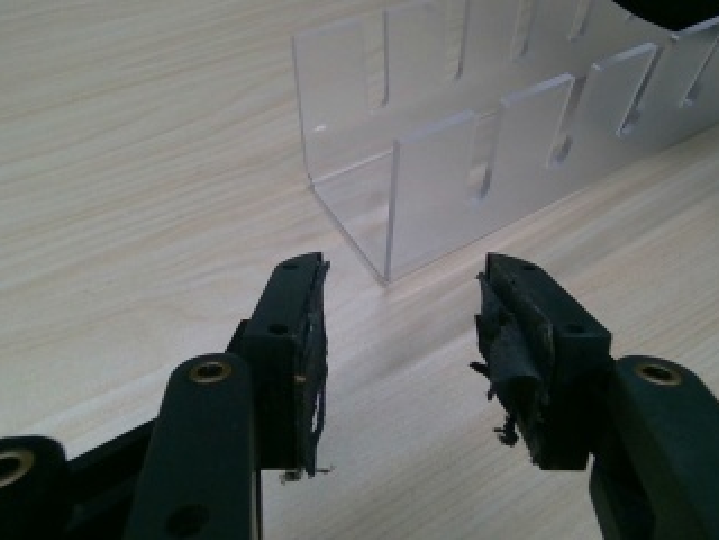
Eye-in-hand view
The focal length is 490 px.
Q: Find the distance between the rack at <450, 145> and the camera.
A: 14.7 centimeters.
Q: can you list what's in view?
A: there's a clear slotted plastic rack, two black gripper fingers with torn padding, and part of a dark object at the top right.
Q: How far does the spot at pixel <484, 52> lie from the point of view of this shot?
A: 21.9 centimeters.
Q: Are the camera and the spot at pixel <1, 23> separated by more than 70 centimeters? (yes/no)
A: No.
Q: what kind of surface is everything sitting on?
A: a pale wood-grain surface
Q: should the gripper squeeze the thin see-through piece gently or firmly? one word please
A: gently
